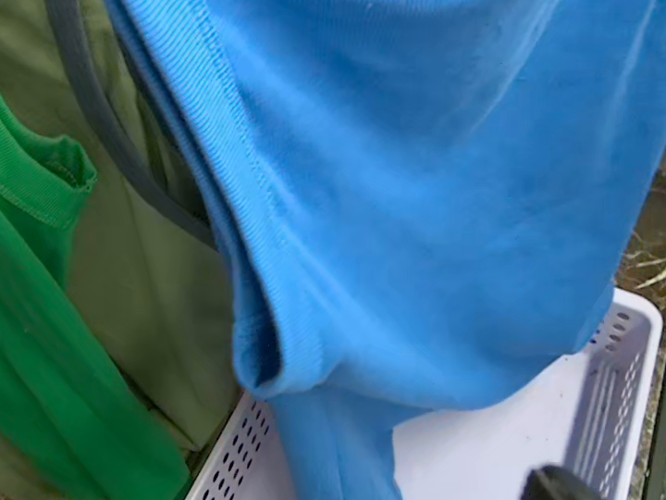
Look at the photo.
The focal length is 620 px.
In the real scene, the point at 106,472 and the point at 140,484 are separated by 0.029 m, point to point.
Judging by eye, the point at 662,195 is 0.705 m from the camera.
For the point at 462,134 versus the point at 140,484, closer to the camera is the point at 462,134.
Judging by eye, the point at 106,472 is 0.482 m from the camera.
The scene depth at the point at 436,140 is 0.282 m.
The estimated depth of the point at 526,153 from the camera is 0.335 m.
